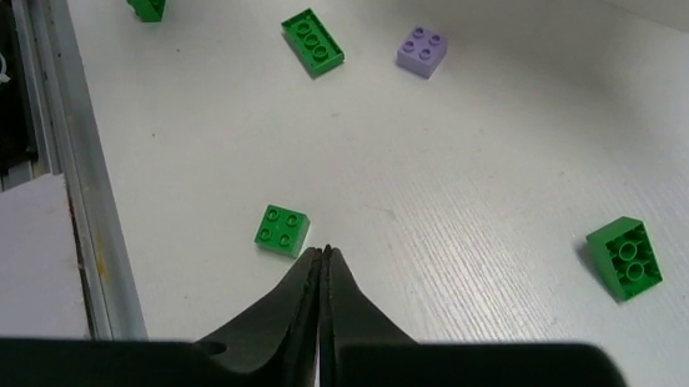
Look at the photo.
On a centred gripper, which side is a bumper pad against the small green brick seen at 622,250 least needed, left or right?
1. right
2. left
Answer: 2
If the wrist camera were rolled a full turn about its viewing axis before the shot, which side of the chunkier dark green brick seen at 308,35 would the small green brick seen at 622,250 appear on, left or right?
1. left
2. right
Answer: 2
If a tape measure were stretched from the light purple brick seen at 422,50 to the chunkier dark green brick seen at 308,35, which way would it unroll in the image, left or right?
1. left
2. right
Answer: 1
